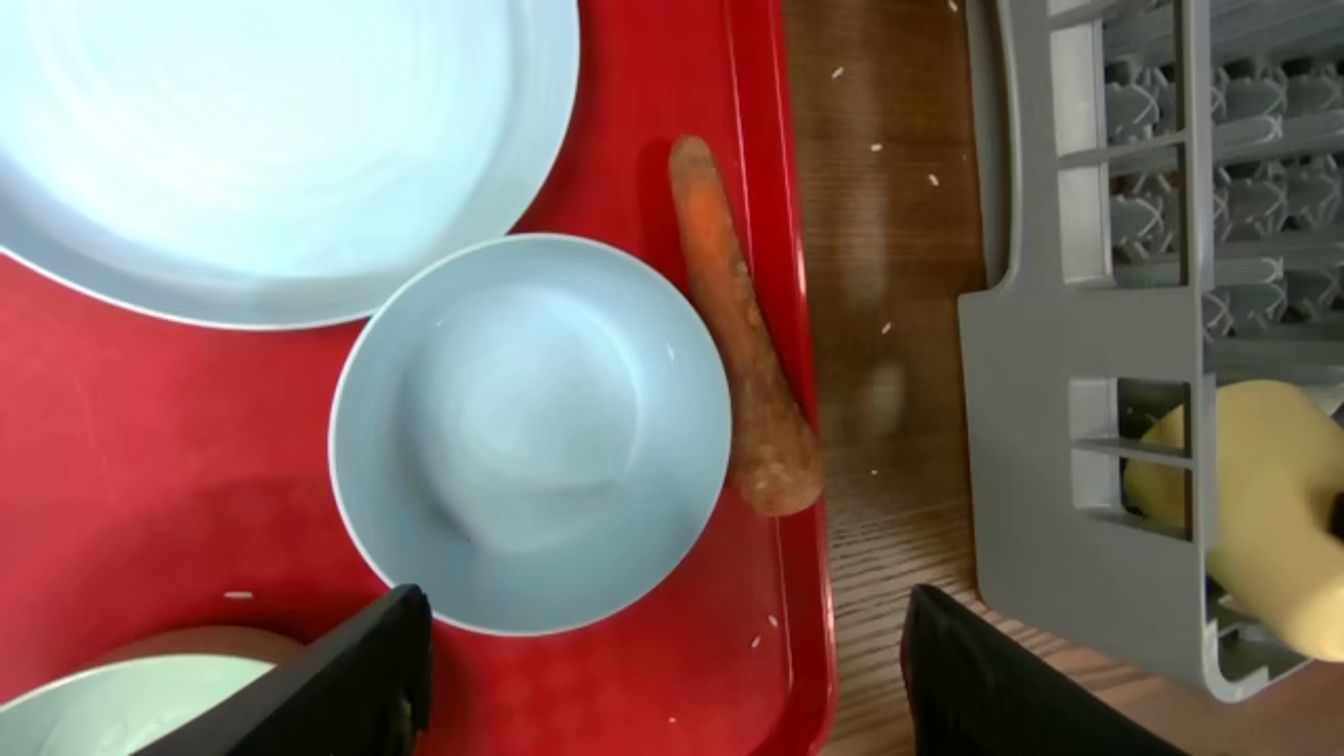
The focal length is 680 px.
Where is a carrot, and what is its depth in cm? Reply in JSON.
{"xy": [778, 475], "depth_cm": 24.6}
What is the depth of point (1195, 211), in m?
0.227
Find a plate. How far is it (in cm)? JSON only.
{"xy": [263, 148], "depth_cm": 20.4}
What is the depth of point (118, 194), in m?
0.191
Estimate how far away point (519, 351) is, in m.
0.239
